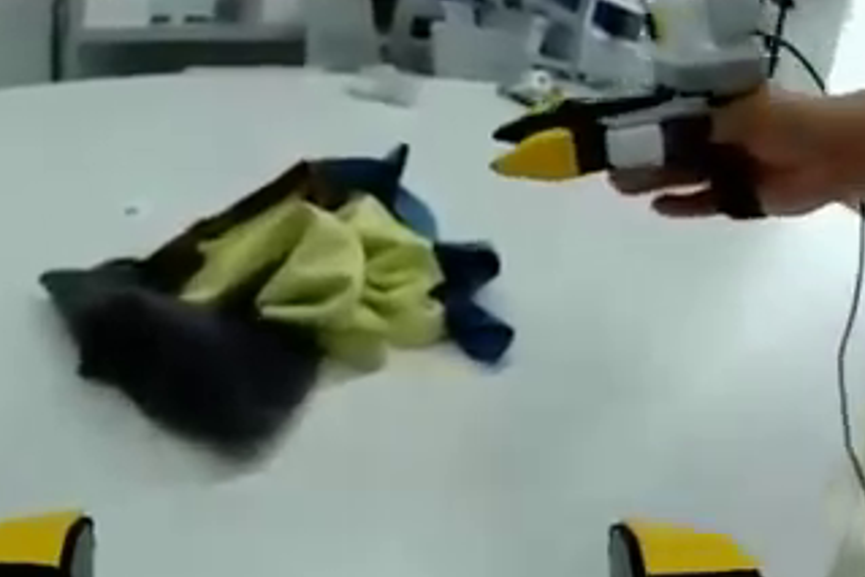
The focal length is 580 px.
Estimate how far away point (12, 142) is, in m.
0.630
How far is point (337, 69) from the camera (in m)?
2.223
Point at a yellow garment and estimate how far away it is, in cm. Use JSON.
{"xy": [356, 274], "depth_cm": 35.6}
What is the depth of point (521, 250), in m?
0.573
